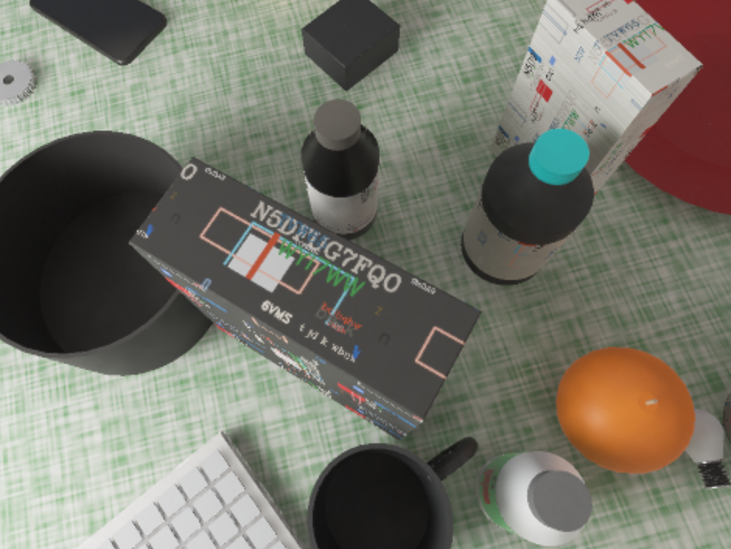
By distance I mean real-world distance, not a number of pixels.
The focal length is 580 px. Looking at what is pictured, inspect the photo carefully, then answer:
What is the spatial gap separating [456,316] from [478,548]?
0.759 feet

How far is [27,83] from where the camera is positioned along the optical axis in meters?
0.526

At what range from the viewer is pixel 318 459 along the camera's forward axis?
0.430m

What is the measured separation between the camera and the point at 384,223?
48.9 cm

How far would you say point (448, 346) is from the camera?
0.843 feet

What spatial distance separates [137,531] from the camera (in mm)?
398

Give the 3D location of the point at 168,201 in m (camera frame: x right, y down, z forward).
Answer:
(-0.098, -0.036, 0.279)

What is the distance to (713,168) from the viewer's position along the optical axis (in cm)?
49.7

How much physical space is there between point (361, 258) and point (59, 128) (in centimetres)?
40.5

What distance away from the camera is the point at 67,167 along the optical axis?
43.4 centimetres

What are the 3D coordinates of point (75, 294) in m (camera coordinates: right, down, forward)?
(-0.244, 0.017, 0.465)

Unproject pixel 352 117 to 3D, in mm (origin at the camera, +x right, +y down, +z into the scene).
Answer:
(-9, -99, 361)

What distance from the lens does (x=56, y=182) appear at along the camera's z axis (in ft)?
1.446

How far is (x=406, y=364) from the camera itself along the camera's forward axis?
25.4cm
